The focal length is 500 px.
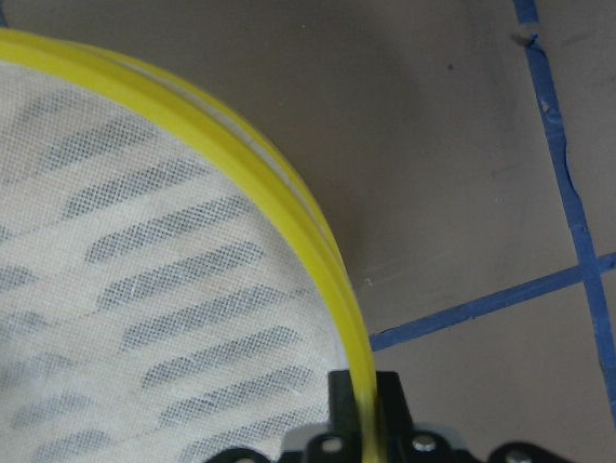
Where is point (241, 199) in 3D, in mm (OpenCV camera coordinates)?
(-20, -10, 153)

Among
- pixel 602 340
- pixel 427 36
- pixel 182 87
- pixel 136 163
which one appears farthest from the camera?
pixel 602 340

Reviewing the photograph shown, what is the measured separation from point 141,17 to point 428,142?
5.98 inches

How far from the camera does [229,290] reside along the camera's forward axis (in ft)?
0.539

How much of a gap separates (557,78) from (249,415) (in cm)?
21.4

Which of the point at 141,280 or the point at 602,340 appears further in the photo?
the point at 602,340

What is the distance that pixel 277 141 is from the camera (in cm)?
25.1

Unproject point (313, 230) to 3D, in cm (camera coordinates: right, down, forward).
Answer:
(0.2, 0.0, 12.7)

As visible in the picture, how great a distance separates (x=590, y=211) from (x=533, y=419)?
0.408 feet

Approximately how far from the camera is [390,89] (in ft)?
0.806

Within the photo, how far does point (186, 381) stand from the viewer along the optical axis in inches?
6.87

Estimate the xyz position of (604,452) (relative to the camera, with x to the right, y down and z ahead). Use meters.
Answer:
(0.177, 0.132, 0.293)

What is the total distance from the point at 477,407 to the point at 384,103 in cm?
17.9

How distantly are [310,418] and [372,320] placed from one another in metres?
0.105

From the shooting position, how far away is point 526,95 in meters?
0.246

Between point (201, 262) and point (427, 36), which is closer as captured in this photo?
point (201, 262)

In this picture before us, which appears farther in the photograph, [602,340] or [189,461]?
[602,340]

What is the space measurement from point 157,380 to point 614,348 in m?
0.249

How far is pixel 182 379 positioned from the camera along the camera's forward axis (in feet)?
0.572

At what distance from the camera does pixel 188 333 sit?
6.70 inches

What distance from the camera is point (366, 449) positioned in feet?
0.456

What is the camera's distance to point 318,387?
171 mm

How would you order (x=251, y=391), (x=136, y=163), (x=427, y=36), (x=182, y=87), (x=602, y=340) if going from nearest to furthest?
(x=182, y=87), (x=136, y=163), (x=251, y=391), (x=427, y=36), (x=602, y=340)
